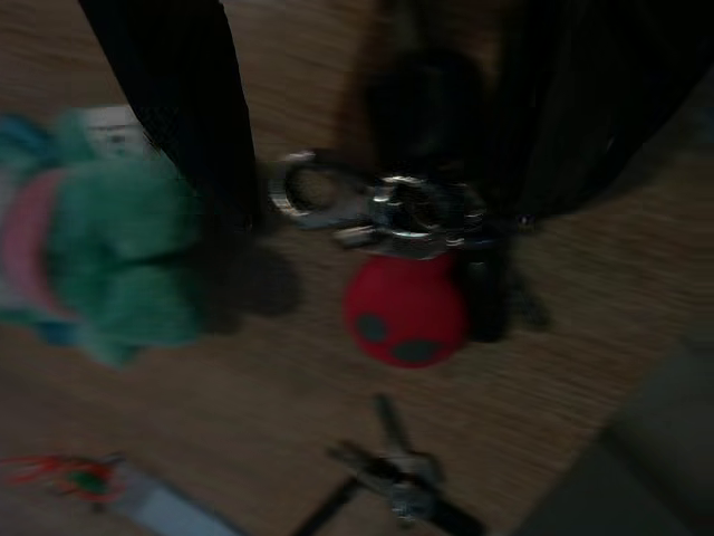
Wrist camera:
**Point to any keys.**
(420, 211)

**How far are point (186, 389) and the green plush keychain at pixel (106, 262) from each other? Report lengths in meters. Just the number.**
0.096

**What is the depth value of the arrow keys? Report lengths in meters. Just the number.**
Not in view.

